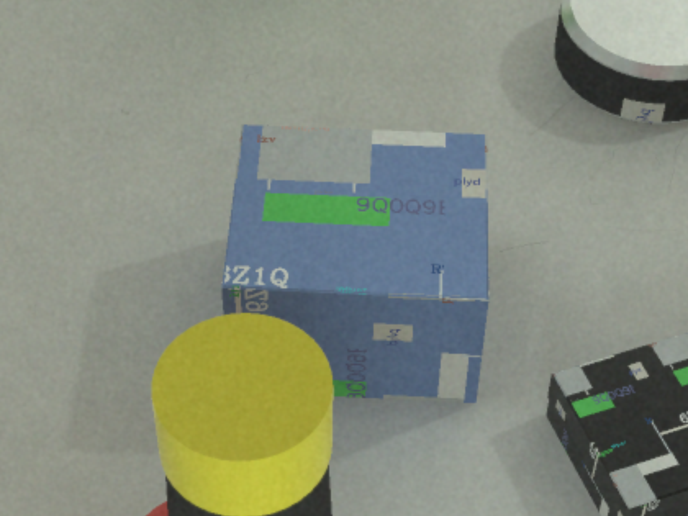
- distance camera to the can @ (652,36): 72.0 cm.
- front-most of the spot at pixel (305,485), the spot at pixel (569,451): The spot at pixel (305,485).
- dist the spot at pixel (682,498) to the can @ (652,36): 22.6 cm.
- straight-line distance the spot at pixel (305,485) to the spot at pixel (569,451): 35.6 cm.
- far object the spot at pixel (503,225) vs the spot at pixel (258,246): The spot at pixel (503,225).
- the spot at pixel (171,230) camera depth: 69.1 cm.
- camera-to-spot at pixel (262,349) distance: 27.6 cm.
